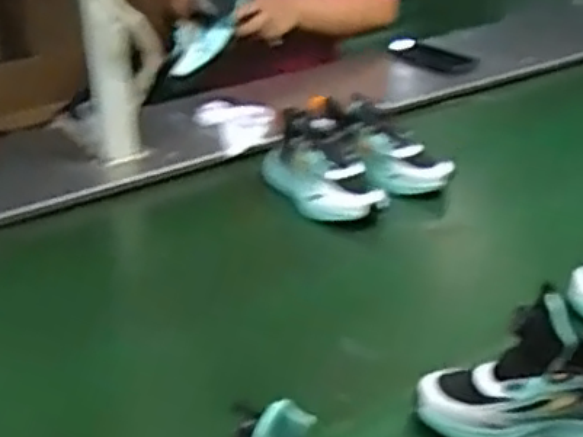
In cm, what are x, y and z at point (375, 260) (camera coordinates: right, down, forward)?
(10.3, 5.2, 107.5)

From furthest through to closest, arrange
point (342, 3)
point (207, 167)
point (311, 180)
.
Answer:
1. point (342, 3)
2. point (207, 167)
3. point (311, 180)

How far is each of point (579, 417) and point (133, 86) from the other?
0.796 meters

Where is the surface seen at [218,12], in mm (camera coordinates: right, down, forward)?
(-131, -372, 1601)

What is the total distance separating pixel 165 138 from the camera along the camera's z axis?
1.373 metres

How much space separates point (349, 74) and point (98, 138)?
0.578 m

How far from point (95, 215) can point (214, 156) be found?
0.657 ft

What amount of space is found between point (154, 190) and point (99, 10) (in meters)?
0.268

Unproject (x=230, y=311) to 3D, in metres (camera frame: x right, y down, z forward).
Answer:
(-0.072, 0.110, 1.042)

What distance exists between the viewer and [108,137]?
130.4 centimetres

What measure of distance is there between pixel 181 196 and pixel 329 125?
9.62 inches

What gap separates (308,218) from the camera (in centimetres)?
117.5

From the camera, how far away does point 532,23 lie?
209.6cm

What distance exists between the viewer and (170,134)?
138.8 centimetres

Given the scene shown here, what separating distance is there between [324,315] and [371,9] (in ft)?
3.407

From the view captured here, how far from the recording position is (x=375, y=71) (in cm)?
170.3

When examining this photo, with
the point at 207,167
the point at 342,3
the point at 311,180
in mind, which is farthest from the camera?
the point at 342,3

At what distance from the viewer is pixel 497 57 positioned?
6.452ft

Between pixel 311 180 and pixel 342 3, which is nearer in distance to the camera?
pixel 311 180

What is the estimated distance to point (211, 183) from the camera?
130.7 centimetres

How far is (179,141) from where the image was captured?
1367mm
